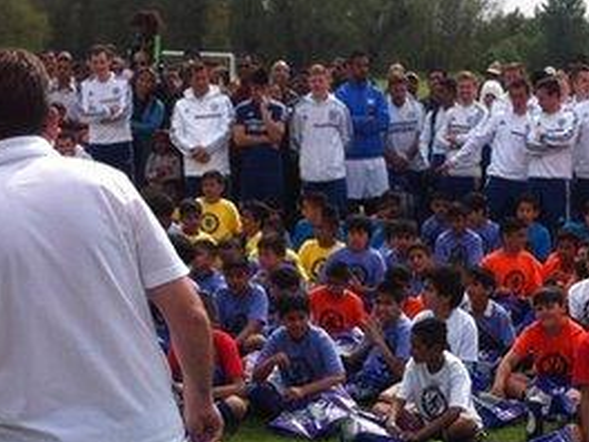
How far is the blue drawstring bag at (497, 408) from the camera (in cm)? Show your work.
Edges: (475, 408), (525, 408)
Actual size ≈ 30.9 cm
Size in pixels = 525 - 475 = 50 px
Focal length ≈ 1330 px
Depth = focal length · actual size / size in pixels = 1330 · 30.9 / 50 = 821.9 cm
